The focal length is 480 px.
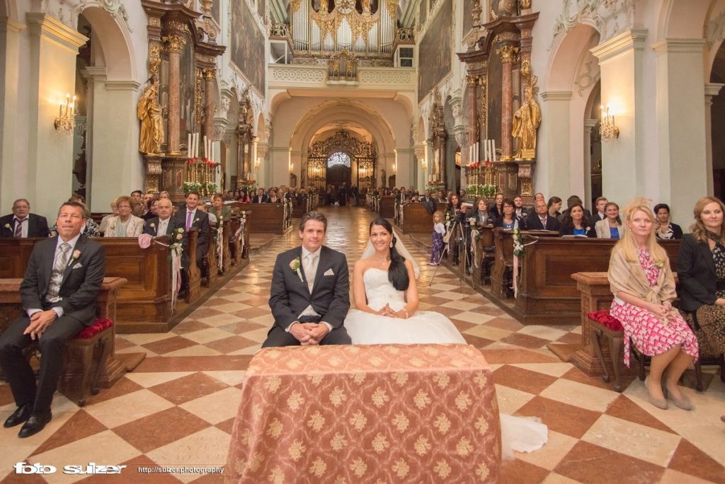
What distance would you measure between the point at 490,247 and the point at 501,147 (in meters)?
4.53

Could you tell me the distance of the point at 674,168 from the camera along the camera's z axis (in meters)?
6.92

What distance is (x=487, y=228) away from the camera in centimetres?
802

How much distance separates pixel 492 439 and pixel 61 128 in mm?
7716

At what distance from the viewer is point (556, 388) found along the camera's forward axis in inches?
148

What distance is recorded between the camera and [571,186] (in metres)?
10.5

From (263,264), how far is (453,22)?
39.4 feet

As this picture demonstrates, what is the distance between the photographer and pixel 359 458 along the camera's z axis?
1.96 m

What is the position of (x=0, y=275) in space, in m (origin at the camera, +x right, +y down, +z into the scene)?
(-4.13, 0.38, 5.51)

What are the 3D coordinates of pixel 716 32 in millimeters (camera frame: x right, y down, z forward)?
(5253, -3112, 7164)

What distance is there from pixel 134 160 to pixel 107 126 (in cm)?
81

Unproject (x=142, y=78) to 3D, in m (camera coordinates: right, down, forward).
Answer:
(-4.59, -3.41, 10.09)

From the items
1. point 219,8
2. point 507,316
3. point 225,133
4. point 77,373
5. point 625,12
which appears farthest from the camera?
point 225,133

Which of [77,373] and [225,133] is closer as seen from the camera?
[77,373]

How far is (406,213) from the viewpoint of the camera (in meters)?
16.9

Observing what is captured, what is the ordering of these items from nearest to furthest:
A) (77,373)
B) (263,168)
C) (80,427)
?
(80,427)
(77,373)
(263,168)

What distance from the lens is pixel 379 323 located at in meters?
3.26

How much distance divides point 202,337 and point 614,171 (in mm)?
6827

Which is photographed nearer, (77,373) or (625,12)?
(77,373)

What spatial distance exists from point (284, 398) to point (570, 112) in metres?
10.5

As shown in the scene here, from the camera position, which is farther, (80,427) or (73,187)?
(73,187)

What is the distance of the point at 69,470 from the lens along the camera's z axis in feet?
8.55

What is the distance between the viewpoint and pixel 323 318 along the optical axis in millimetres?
3291
